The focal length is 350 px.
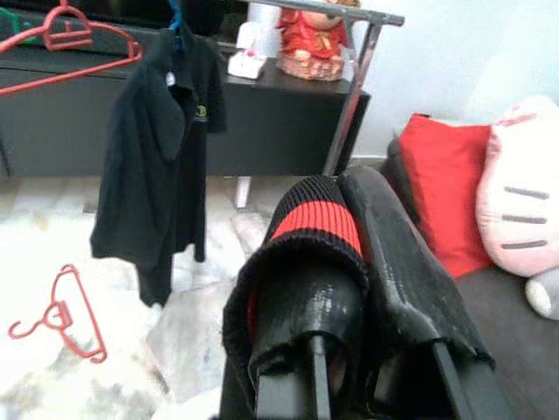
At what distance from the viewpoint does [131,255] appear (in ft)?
2.10

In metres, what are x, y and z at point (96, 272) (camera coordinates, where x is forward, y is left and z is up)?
(1.043, 0.541, -0.203)

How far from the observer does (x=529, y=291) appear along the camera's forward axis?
2.200 feet

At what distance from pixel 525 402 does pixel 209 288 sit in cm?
78.9

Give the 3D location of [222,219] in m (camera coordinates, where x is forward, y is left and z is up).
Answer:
(1.356, 0.220, -0.059)

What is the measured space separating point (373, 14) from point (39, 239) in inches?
44.43

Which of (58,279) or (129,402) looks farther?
(58,279)

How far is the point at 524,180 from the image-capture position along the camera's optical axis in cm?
65.8

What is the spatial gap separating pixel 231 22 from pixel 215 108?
55.8 cm

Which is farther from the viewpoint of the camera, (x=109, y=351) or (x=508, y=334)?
(x=109, y=351)

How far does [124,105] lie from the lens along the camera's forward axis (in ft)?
1.69

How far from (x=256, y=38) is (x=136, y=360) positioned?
3.245 feet

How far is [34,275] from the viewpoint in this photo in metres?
0.99

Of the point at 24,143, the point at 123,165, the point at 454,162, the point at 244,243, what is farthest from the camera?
the point at 244,243

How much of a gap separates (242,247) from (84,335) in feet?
1.77

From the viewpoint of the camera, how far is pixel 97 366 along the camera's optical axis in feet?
2.72

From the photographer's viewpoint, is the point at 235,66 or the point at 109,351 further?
the point at 235,66

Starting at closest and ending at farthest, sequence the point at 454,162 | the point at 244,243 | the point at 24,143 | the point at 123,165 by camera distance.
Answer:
the point at 123,165, the point at 454,162, the point at 24,143, the point at 244,243

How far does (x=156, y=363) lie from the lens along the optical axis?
0.86 meters

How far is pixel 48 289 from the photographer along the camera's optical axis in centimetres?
96.7

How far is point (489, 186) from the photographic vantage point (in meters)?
0.69

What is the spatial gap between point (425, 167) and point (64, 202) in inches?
46.92

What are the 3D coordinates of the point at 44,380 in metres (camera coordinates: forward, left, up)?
(0.786, 0.521, -0.392)
